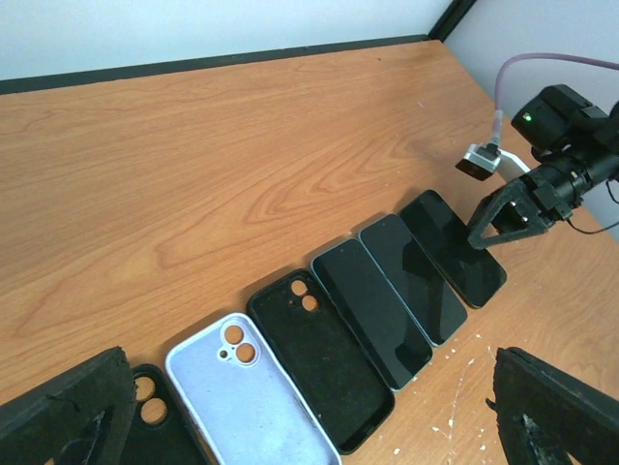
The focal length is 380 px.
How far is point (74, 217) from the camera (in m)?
0.308
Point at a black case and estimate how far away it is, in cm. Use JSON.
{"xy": [168, 443], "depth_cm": 25.8}
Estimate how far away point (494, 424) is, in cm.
37.6
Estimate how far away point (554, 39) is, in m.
0.652
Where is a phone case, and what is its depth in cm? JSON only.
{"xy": [254, 418], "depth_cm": 28.8}
